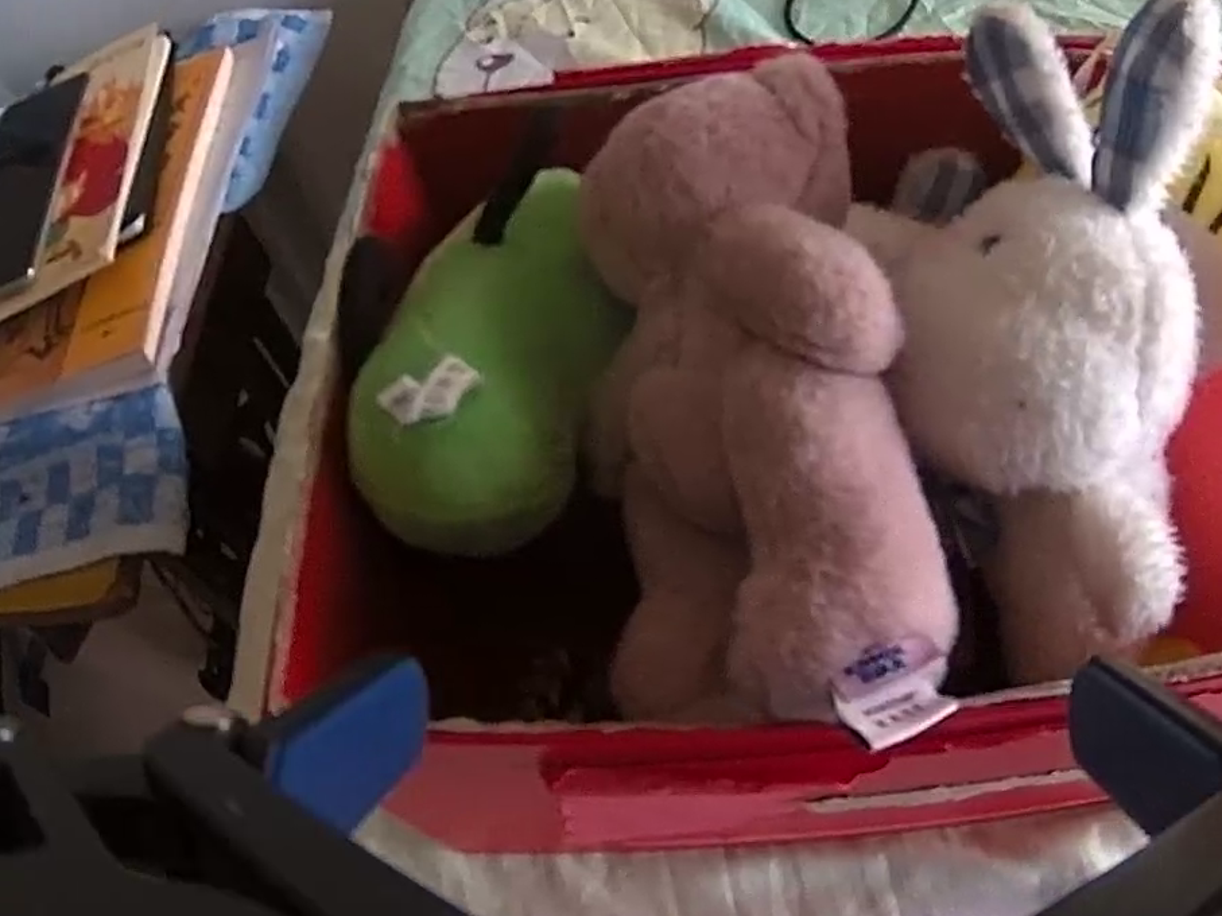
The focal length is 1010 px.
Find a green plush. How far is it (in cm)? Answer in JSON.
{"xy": [469, 385], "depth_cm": 21.1}
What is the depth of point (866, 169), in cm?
31.3
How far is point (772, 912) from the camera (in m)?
0.271
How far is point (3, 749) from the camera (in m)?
0.073
